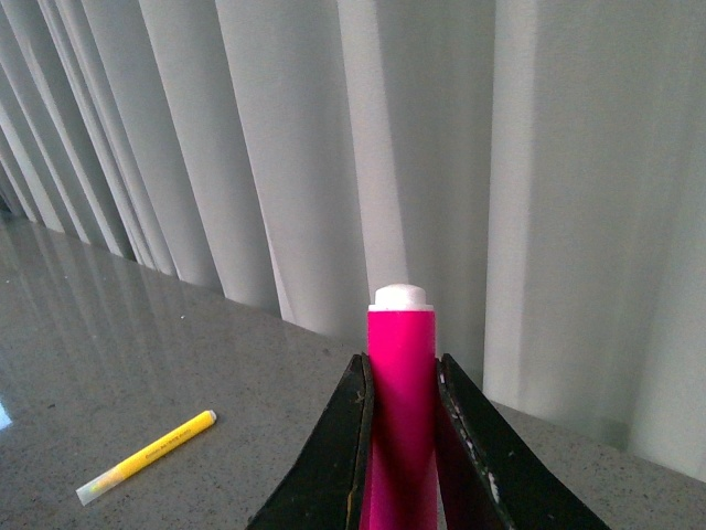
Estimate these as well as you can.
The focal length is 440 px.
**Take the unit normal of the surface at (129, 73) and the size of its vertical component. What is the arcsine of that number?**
Approx. 4 deg

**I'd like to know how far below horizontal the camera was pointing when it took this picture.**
Approx. 25 deg

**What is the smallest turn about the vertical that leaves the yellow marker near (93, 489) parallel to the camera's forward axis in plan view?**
Approx. 49 deg

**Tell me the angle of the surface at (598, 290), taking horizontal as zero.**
Approx. 88 deg

